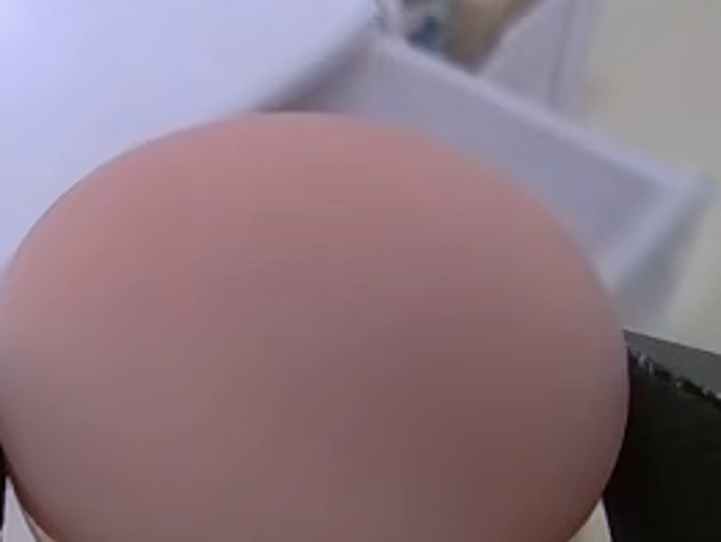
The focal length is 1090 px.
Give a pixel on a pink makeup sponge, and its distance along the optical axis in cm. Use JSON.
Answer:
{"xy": [305, 391], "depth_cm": 8.4}

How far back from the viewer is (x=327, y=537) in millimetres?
77

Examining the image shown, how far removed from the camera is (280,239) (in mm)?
94

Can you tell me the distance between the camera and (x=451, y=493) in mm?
81

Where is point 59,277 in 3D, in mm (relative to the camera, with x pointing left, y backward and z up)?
(26, -91, -1)

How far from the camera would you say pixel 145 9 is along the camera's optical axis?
10.12 inches

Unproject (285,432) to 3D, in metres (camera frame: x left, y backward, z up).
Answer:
(0.006, -0.081, -0.012)

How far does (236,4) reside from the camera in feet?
0.851

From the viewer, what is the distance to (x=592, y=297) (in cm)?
9.5

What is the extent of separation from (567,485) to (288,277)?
2.7cm

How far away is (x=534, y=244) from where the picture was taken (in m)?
0.098

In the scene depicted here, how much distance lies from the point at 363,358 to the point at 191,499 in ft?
0.061

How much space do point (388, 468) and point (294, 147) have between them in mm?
34

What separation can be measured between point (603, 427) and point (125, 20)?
7.70 inches

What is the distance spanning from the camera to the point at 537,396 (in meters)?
0.088
